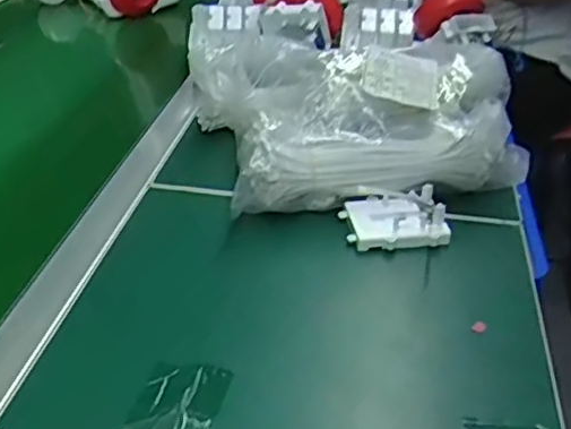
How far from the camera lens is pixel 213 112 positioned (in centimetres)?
73.7

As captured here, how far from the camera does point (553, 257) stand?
1.564 meters

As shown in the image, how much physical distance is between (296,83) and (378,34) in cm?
27.2

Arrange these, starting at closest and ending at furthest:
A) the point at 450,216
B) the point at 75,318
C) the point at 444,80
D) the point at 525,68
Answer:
1. the point at 450,216
2. the point at 444,80
3. the point at 75,318
4. the point at 525,68

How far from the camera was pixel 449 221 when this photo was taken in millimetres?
613

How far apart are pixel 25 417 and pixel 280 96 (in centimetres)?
49.7

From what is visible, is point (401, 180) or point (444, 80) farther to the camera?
point (444, 80)

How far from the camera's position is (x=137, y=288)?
2.564ft

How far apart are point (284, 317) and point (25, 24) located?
33.59 inches

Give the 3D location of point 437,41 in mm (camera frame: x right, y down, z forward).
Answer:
(192, -219, 883)

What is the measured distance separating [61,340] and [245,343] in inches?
9.34

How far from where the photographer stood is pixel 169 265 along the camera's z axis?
2.480 feet

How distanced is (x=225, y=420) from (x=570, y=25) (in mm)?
929

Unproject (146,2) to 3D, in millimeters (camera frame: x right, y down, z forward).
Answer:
(-220, -335, 1107)

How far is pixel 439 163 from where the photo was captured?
25.09 inches

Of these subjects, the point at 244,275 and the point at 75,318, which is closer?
the point at 244,275

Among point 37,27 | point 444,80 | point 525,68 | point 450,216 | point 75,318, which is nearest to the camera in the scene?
point 450,216

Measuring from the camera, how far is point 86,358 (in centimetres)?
82.5

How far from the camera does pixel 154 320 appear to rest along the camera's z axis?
2.584ft

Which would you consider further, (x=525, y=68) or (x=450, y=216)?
(x=525, y=68)

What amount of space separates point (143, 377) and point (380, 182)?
379 millimetres

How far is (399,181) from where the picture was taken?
2.062ft

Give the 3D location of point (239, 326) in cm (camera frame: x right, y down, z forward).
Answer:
(-4.8, 11.7, 73.5)
